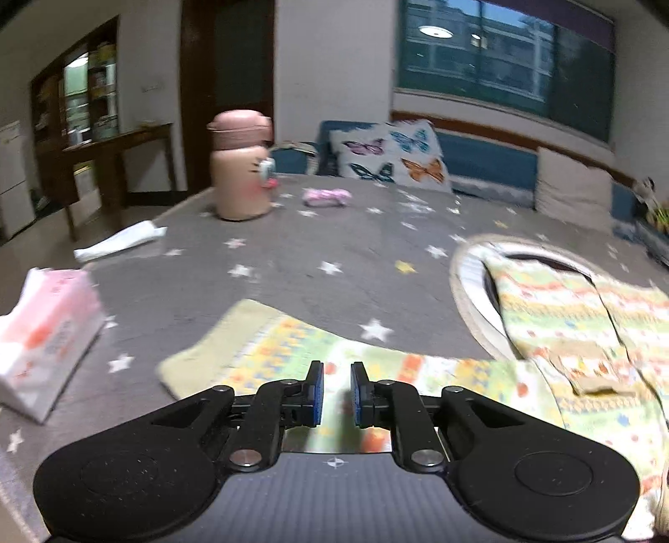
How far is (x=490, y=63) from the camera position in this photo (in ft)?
6.02

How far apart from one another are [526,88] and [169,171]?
3191 millimetres

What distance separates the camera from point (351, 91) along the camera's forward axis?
5.584 ft

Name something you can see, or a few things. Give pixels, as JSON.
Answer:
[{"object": "tissue pack", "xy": [45, 334]}]

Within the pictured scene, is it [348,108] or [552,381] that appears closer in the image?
[552,381]

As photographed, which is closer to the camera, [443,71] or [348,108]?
[348,108]

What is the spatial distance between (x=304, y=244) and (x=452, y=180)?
5.327 ft

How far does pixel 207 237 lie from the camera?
364mm

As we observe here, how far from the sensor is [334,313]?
0.25m

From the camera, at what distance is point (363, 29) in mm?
1430

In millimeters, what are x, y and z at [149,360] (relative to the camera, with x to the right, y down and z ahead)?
(-139, 50, 196)

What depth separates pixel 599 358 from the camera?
0.660ft

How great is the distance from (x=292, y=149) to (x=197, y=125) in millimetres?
1239

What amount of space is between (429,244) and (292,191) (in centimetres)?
27.5

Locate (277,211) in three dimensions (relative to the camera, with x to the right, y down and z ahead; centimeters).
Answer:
(-8.8, -11.8, 43.5)

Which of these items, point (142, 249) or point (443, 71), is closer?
point (142, 249)

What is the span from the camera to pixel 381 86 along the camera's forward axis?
1649 millimetres

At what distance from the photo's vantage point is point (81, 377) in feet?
0.56
